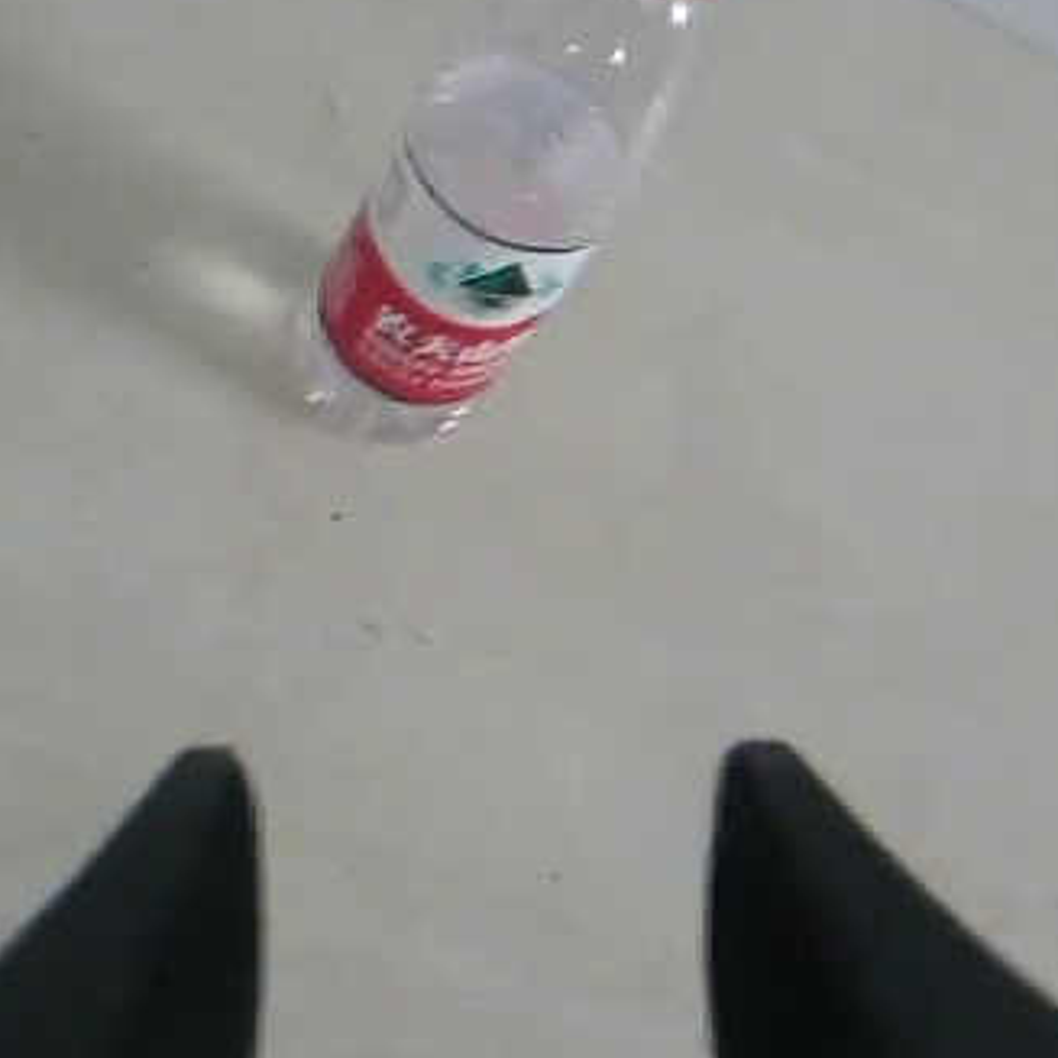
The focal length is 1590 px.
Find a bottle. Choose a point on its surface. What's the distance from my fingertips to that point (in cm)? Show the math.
Where the fingertips would meet: at (499, 855), depth ≈ 12.0 cm
Bottle: at (529, 140), depth ≈ 39.9 cm
Ahead = object depth − fingertip depth = 39.9 − 12.0 = 27.9 cm
Right of the fingertips ≈ 0.6 cm
Down from the fingertips ≈ -10.5 cm
Straight-line distance = √(ahead² + right² + down²) = √(27.9² + 0.6² + (-10.5)²) = 29.8 cm
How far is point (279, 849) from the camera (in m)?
0.451
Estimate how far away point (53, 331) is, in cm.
49.8
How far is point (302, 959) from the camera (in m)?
0.439
